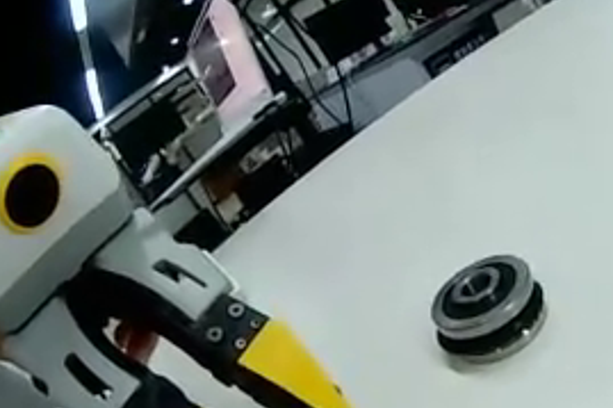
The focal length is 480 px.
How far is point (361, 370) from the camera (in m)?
0.217
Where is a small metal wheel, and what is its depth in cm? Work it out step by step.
Position in the image: (488, 311)
Endpoints: (437, 336), (539, 285)
Span in the image = √((539 - 437)² + (336 - 285)²) = 114 px
Physical span ≈ 4.2 cm
Distance = focal length × physical span / span in the image = 480 × 4.2 / 114 = 17.7 cm
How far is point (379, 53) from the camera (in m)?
2.344
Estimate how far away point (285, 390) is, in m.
0.151
